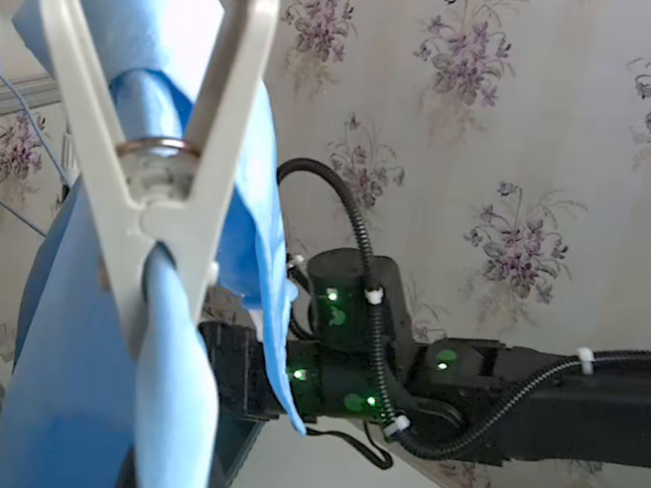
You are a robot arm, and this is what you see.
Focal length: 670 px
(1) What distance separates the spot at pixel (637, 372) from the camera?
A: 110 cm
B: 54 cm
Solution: B: 54 cm
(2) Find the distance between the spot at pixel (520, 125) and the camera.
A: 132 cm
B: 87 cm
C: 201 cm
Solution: B: 87 cm
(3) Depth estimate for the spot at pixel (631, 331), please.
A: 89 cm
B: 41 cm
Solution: A: 89 cm
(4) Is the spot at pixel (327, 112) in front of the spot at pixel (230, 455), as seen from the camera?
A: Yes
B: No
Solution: B: No
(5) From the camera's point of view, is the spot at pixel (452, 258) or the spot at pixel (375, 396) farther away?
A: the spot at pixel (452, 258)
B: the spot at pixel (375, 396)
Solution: A: the spot at pixel (452, 258)
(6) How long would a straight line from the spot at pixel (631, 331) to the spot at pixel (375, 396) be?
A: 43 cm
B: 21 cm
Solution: A: 43 cm
